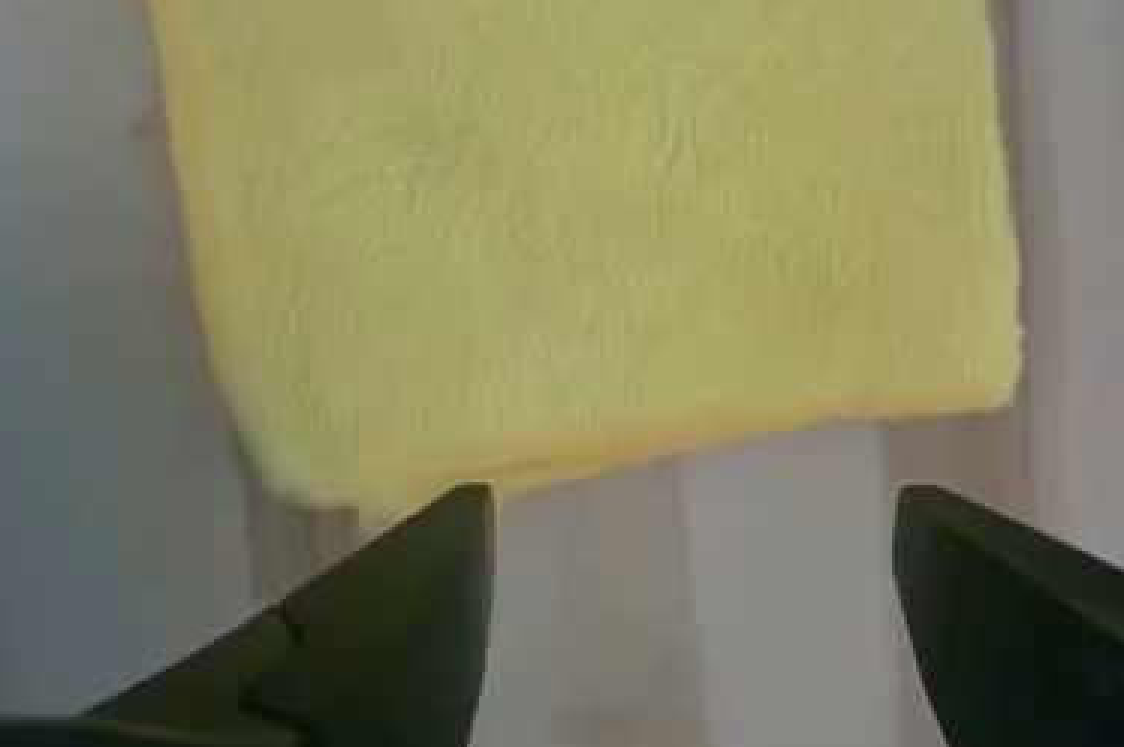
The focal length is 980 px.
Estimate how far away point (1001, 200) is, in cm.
19.7
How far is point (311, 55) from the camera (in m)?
0.169
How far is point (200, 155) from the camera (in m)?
0.173
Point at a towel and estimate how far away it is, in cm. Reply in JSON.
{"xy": [574, 140], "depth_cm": 17.8}
